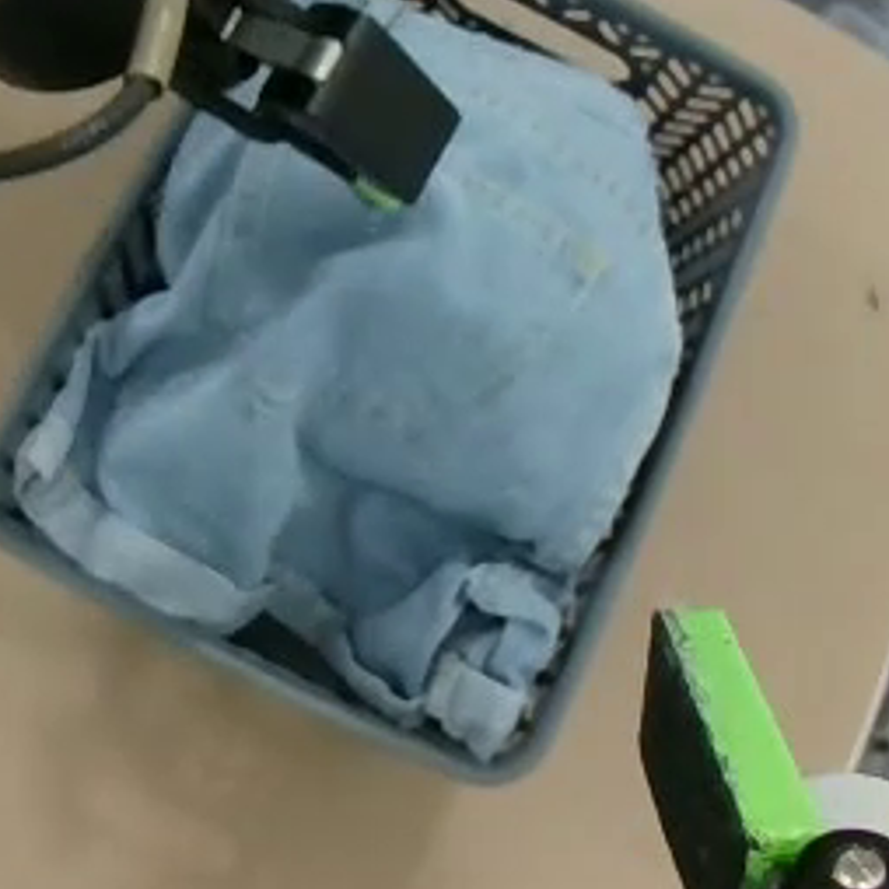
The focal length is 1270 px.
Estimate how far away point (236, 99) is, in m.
0.311
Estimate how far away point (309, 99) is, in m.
0.289
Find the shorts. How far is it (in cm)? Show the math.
Pixel: (386, 348)
Edge pixels: (155, 242), (638, 464)
Apparent span = √((638 − 155)² + (464 − 242)²) = 532 px
True span ≈ 18.9 cm
Distance = focal length × true span / apparent span = 1270 × 18.9 / 532 = 45.1 cm
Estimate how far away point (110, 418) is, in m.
0.459
